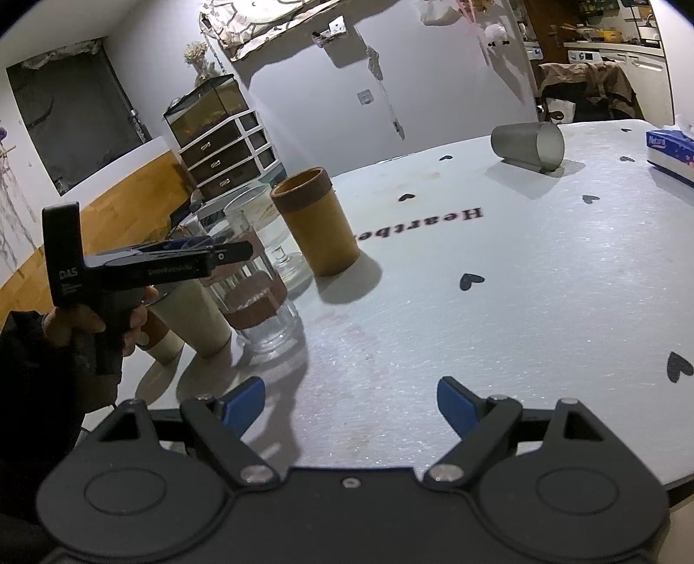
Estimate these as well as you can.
est. distance the grey metal cup at x=526, y=143 to the surface at x=459, y=229 - 7.5 inches
the grey metal cup at x=526, y=143 camera distance - 15.0 inches
sensor-to-white table at x=498, y=282 distance - 10.9 inches
distance camera to the tall brown cup at x=316, y=226 - 14.2 inches
straight-line distance the white table at x=498, y=282 to the surface at x=183, y=130 - 55.2 inches
